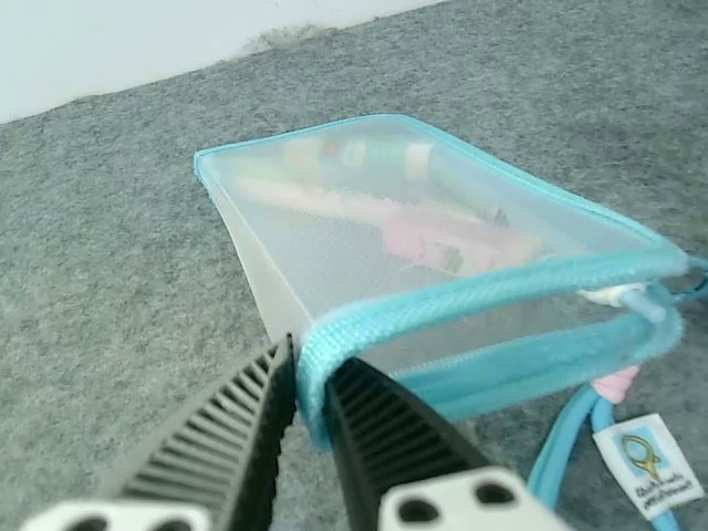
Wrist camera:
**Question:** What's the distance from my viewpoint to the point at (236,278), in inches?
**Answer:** 9.2 in or so.

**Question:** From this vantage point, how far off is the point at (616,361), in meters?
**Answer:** Somewhere near 0.143 m.

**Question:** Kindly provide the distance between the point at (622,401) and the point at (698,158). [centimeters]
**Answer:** 12.9 cm or so.

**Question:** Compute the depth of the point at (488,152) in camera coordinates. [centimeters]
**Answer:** Looks like 25.9 cm.

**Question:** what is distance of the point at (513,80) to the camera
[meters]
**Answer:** The point at (513,80) sits about 0.290 m away.

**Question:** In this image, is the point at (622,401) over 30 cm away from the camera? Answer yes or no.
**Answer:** No

